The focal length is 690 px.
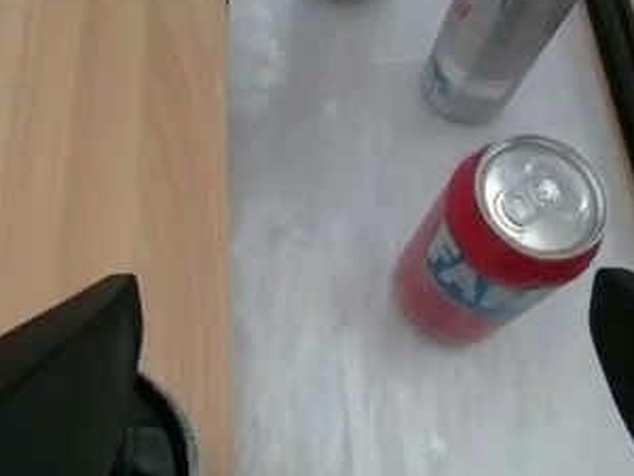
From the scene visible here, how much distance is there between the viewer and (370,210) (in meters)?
0.397

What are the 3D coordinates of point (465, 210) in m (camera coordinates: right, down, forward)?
(0.059, -0.011, 0.276)

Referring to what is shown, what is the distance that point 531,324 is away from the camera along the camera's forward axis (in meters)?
0.383

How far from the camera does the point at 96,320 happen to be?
0.086 meters

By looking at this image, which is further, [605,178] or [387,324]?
[605,178]

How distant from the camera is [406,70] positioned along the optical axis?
0.437 metres

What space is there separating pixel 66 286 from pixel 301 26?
9.04 inches

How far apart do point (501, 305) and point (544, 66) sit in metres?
0.219

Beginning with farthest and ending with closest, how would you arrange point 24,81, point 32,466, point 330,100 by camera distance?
point 330,100
point 24,81
point 32,466

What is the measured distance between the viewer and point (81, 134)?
34.2 cm

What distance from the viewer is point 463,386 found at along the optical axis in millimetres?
366

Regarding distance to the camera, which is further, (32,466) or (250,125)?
(250,125)

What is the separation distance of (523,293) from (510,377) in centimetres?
10.5

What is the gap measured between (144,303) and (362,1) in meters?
0.259

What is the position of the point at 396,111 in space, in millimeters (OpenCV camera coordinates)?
(49, -79, 425)

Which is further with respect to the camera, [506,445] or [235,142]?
[235,142]

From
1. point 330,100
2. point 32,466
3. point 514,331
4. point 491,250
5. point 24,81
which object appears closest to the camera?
point 32,466

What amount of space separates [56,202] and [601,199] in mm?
245

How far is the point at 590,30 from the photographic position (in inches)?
18.42

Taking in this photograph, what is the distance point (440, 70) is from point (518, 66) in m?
0.048

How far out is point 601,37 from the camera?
0.461 m

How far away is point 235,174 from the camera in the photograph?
1.299 feet

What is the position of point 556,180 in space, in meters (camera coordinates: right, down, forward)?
(0.096, -0.023, 0.276)
